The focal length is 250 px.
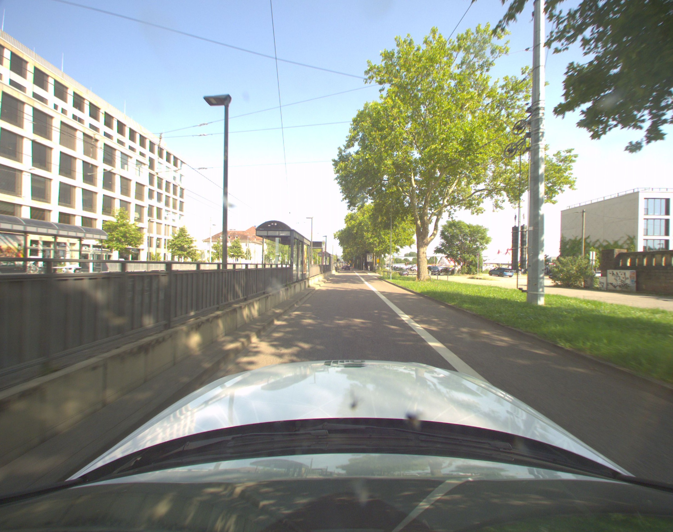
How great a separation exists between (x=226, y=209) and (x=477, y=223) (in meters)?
44.0

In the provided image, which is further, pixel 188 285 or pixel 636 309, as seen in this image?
pixel 636 309

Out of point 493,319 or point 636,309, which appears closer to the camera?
point 493,319

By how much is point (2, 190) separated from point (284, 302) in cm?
3831

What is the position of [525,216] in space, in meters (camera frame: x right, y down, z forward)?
(7.10, -1.82, 9.70)

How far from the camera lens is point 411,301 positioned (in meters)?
10.0

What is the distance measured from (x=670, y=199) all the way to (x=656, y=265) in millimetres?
47855

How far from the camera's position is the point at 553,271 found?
56.8 ft

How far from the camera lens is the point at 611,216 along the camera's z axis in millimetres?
45121

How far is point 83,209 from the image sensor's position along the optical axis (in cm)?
3445

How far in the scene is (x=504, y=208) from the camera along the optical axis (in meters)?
23.2

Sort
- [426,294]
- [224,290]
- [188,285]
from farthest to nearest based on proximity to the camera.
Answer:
[426,294]
[224,290]
[188,285]

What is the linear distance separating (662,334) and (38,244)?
25.0 metres

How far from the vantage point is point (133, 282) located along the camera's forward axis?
15658 millimetres

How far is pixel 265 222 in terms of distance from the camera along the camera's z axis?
12.0m

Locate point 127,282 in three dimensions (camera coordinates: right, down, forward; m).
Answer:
(-13.02, 1.10, 15.32)

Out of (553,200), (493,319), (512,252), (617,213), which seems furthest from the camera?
(617,213)

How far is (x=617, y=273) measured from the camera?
46.2 ft

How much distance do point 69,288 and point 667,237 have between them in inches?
2831

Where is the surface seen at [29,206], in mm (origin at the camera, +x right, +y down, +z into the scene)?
(-35017, -6437, 28253)

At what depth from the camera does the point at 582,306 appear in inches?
315

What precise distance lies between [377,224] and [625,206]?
47.0m

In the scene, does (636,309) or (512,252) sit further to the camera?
(512,252)
